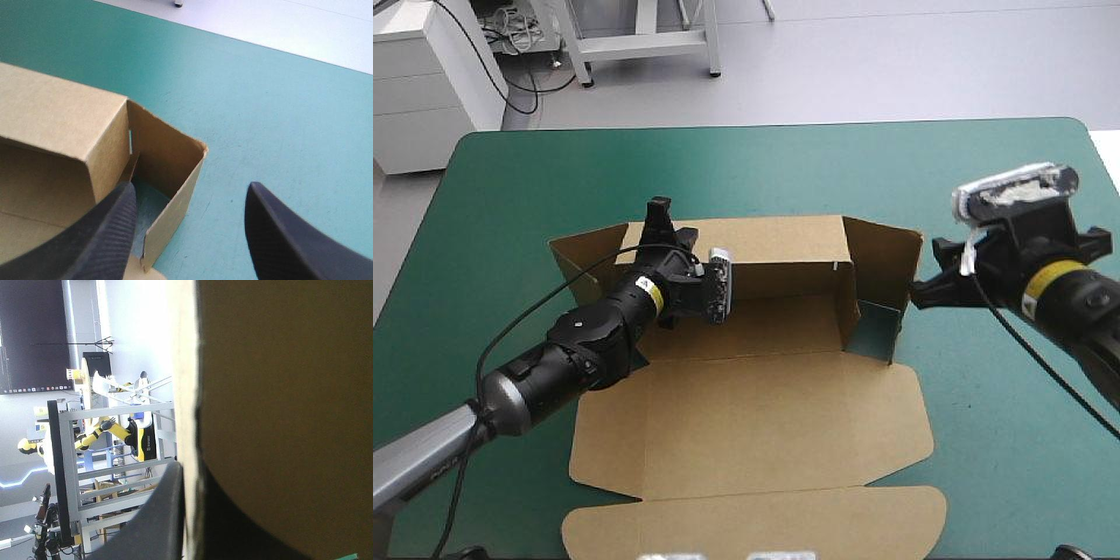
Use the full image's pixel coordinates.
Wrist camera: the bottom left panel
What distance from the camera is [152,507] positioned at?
8.2 centimetres

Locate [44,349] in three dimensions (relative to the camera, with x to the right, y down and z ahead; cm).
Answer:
(-214.1, -86.2, 447.7)

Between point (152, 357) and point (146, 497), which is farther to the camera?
point (152, 357)

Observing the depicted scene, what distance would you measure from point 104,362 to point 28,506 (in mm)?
2466

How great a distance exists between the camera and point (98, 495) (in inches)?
111.20

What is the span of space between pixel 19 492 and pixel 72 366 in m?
2.035

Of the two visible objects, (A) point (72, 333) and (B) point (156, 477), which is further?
(A) point (72, 333)

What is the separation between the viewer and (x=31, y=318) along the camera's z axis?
440.5 cm

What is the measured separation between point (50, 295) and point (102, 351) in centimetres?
112.7

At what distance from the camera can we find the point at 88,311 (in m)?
4.790

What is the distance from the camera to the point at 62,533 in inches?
63.36

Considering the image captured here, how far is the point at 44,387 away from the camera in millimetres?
4440

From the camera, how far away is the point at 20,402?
14.106 ft

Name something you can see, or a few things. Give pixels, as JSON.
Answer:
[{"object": "board", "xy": [280, 397]}]

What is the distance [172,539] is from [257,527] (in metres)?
0.021

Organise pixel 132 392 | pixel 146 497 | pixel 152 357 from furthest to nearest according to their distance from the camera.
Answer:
pixel 152 357 → pixel 132 392 → pixel 146 497

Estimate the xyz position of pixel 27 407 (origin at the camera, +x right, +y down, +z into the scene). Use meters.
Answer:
(-2.335, 0.027, 4.340)

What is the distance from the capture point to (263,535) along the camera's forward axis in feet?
0.219
